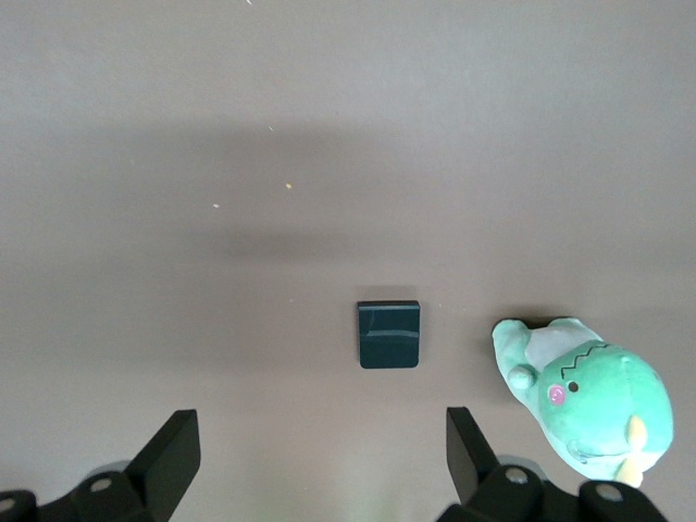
Operator: Determine the physical width of the plush.
Options: 16.2 cm | 10.2 cm
Robot: 10.2 cm
Operator: How far does the camera sit from the plush?
Options: 19.2 cm | 33.8 cm
Robot: 33.8 cm
